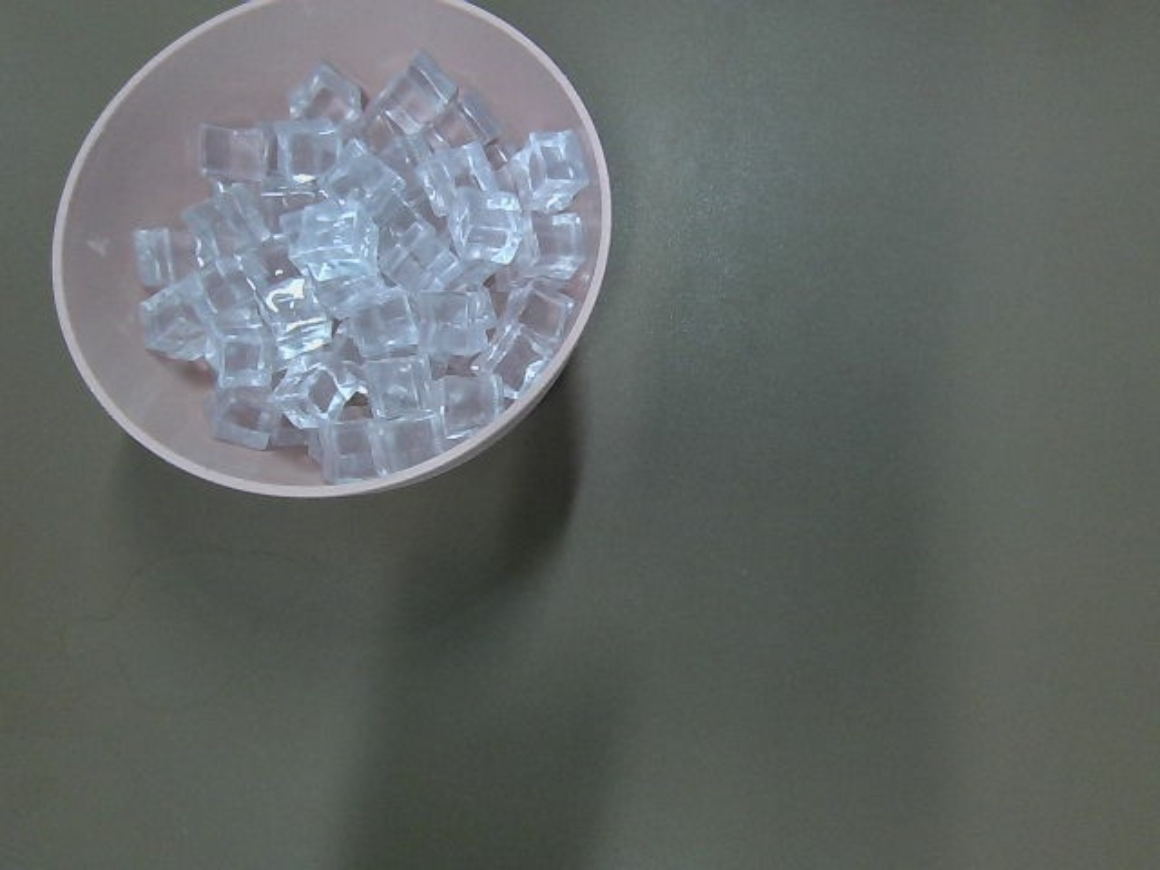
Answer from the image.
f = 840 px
open gripper how much for the ice at pixel column 236, row 153?
2.8 centimetres
Distance of the pink bowl from the lens?
The depth is 33.6 centimetres.
what is distance between the ice at pixel column 236, row 153 and the pink bowl at pixel column 231, row 71
Best guess: 3.1 centimetres.
